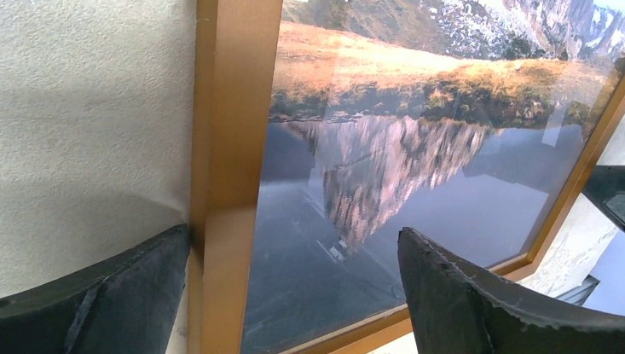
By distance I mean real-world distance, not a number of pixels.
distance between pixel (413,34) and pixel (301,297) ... 6 inches
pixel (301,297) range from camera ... 8 inches
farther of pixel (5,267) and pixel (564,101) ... pixel (564,101)
